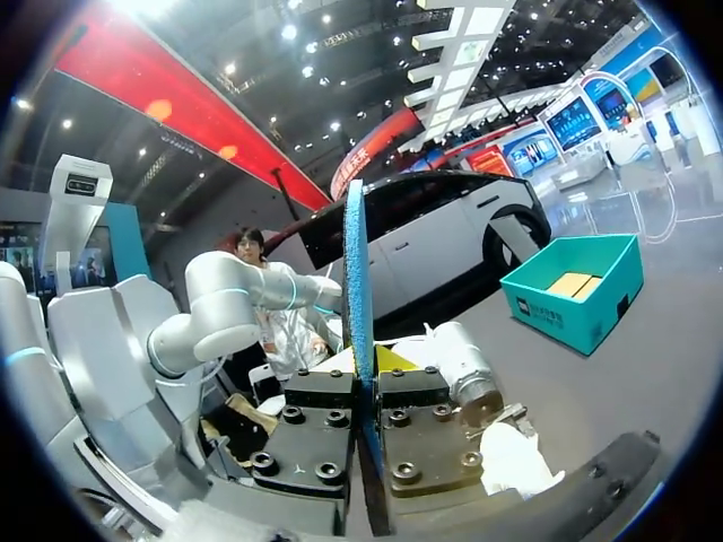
The spot at pixel 245,439 lies at a distance from the parked car seen at 452,237 of about 2.90 metres.
Seen from the camera, the parked car seen at 452,237 lies at a depth of 2.66 metres.
The spot at pixel 191,217 lies at a distance from the spot at pixel 407,227 of about 6.67 metres.
The picture puts the spot at pixel 416,66 at a depth of 4.71 metres.
Looking at the spot at pixel 537,386 and the spot at pixel 172,253, what sits nearer the lens is the spot at pixel 537,386.
The 3D distance between the spot at pixel 537,386 and the spot at pixel 416,66 comes to 7.02 metres.
From the spot at pixel 172,253 to the spot at pixel 418,197 it is 6.76 metres.
The distance from the camera to the spot at pixel 418,197 is 2.77 metres.
